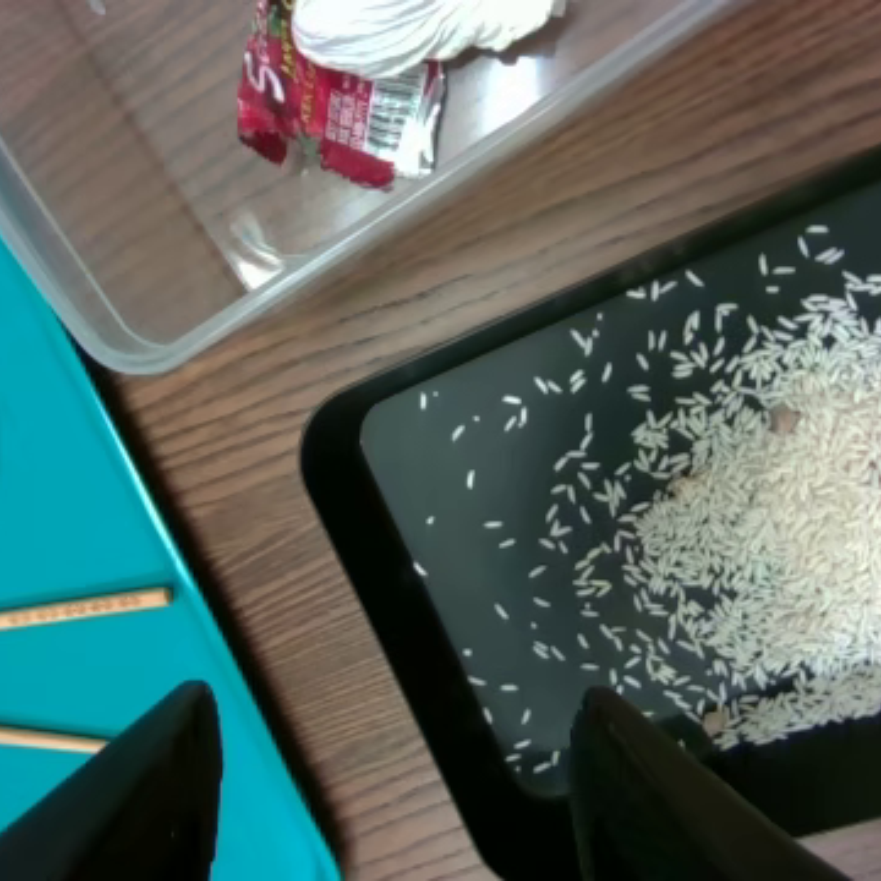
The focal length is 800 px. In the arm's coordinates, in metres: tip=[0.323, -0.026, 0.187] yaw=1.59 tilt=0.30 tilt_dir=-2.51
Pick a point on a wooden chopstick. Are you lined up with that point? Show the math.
Wooden chopstick: pixel (150, 598)
Spot straight below the gripper: (489, 435)
Gap right in the picture ≈ -0.133 m
Gap up in the picture ≈ -0.071 m
Picture right, in the arm's axes = (cos(yaw), sin(yaw)) = (cos(1.59), sin(1.59)) = (-0.019, 1.000)
Picture up, in the arm's axes = (-sin(yaw), cos(yaw)) = (-1.000, -0.019)
Move = gap right · picture right + gap up · picture up = -0.133 · (-0.019, 1.000) + (-0.071) · (-1.000, -0.019) = (0.074, -0.132) m
Target = tip + move = (0.323, -0.026) + (0.074, -0.132) = (0.397, -0.158) m
Length of the move = √(0.074² + (-0.132)²) = 0.151 m
Lined up (within 0.02 m)? 0.151 ≥ 0.02, so no
